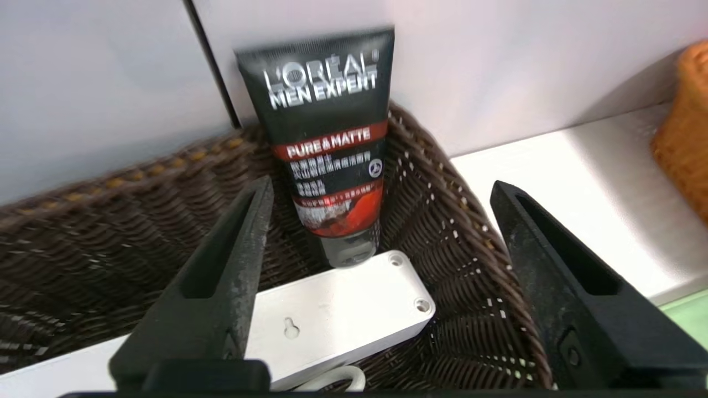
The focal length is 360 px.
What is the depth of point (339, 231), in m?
0.20
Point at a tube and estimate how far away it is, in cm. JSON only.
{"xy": [318, 79], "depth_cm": 15.9}
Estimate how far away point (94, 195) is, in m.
0.18
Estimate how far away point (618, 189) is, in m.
0.32
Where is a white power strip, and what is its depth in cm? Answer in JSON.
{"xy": [338, 315], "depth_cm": 20.1}
